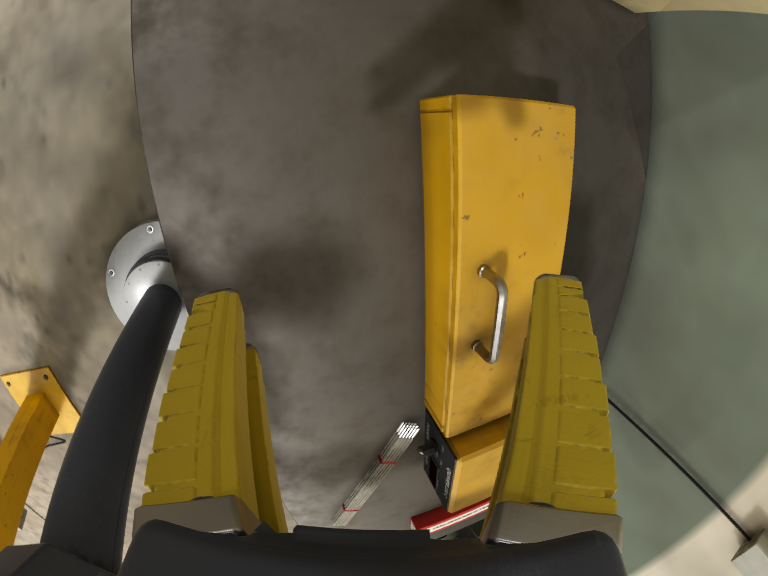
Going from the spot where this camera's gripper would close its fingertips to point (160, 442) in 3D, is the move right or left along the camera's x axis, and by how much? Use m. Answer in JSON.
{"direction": "left", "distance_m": 0.055}

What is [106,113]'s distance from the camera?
2.594 feet

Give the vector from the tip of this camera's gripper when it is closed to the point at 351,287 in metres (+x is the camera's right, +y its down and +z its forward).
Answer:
(-0.040, -0.016, 0.269)

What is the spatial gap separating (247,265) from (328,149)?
15.4cm

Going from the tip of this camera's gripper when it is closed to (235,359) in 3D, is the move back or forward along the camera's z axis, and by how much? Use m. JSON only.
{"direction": "back", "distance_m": 0.049}

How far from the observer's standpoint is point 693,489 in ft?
1.432

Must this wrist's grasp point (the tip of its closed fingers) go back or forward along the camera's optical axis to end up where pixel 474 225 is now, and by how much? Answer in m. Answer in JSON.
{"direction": "forward", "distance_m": 0.184}

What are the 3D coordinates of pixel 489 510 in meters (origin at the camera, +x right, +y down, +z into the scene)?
(0.029, 0.061, 0.077)

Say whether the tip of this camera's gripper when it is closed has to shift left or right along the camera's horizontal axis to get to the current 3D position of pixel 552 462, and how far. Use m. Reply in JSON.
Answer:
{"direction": "right", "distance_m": 0.033}

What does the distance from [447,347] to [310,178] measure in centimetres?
25.6

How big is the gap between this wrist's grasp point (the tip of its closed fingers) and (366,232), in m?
0.258

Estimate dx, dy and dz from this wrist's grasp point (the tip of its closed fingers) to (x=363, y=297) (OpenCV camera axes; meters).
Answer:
(-0.026, -0.004, 0.281)

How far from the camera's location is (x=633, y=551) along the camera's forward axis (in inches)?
22.79

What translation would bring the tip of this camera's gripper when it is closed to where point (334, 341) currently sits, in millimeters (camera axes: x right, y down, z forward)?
(-66, 54, 296)

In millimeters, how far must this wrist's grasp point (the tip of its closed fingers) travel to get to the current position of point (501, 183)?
241

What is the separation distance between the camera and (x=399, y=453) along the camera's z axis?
22.43 inches

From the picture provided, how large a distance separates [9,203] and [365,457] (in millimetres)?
1582

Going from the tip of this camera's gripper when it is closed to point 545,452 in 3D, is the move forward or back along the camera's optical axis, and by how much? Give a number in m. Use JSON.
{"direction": "back", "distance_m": 0.087}

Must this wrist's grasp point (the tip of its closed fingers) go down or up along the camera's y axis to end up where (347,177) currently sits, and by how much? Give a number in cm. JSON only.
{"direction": "up", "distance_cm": 13.5}

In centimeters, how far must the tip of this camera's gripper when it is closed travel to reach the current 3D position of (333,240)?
25.2
